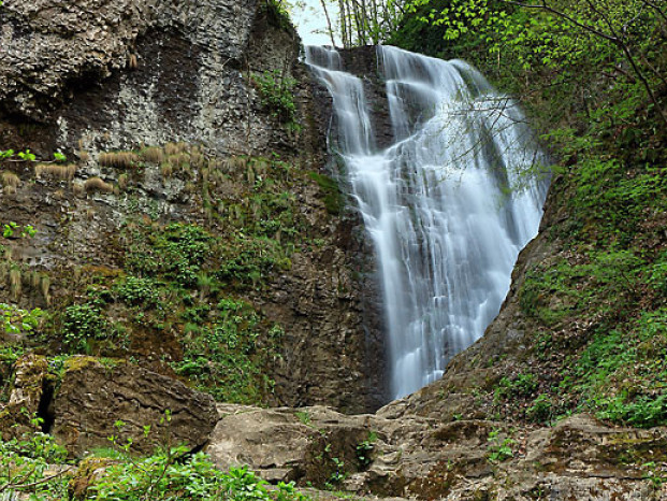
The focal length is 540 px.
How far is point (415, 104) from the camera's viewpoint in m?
19.7

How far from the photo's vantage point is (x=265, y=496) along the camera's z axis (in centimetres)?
359

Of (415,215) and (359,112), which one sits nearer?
(415,215)

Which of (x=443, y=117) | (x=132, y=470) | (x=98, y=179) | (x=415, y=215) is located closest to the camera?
(x=132, y=470)

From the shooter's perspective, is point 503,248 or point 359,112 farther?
point 359,112

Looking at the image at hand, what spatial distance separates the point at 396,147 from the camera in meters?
17.9

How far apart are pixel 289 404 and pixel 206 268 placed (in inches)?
147

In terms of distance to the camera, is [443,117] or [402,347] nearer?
[402,347]

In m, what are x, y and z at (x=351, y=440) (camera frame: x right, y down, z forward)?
(0.25, 2.54, 7.20)

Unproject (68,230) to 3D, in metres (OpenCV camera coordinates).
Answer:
(-5.96, -0.45, 12.18)

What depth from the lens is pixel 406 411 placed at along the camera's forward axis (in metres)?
10.0

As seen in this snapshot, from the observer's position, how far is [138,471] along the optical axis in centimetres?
354

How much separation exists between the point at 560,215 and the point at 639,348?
4789 millimetres

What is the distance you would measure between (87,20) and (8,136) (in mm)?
3428

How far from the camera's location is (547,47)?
37.6ft

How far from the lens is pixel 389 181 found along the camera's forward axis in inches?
648

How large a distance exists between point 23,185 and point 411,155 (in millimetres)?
10967

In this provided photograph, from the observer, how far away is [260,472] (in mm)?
6163

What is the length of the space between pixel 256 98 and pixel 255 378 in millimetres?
8874

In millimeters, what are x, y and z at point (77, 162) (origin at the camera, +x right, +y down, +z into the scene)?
(-6211, -2132, 13157)

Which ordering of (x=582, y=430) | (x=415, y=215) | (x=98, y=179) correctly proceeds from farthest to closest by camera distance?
(x=415, y=215) → (x=98, y=179) → (x=582, y=430)

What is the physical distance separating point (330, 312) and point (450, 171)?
640 centimetres

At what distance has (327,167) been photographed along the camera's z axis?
16670mm
